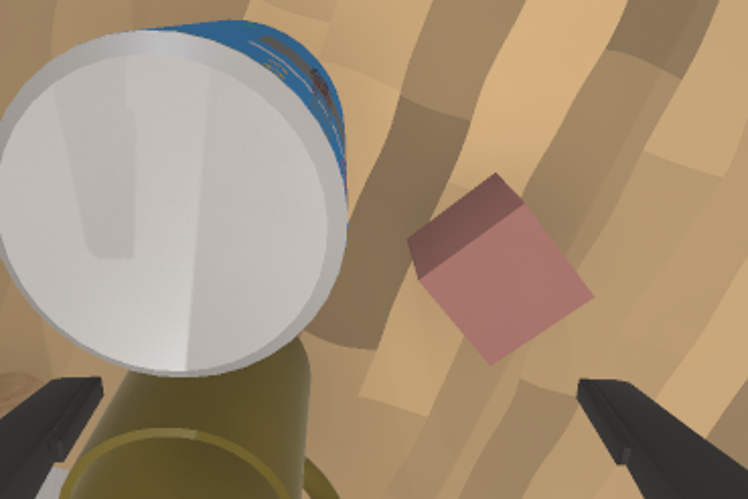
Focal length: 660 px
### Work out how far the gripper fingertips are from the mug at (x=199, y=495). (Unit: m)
Right now, the mug at (x=199, y=495) is 0.149 metres from the gripper tips.

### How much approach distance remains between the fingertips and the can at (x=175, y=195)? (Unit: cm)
The along-axis distance from the fingertips to the can at (x=175, y=195) works out to 1.8 centimetres.

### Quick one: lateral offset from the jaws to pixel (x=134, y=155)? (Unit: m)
To line the gripper up with pixel (x=134, y=155), it needs to move 0.039 metres left.

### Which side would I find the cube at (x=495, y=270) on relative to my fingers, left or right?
Relative to the gripper, the cube at (x=495, y=270) is on the right.

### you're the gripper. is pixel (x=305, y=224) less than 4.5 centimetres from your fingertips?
Yep

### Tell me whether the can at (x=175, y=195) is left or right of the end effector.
To grasp the can at (x=175, y=195), the jaws have to slide left.

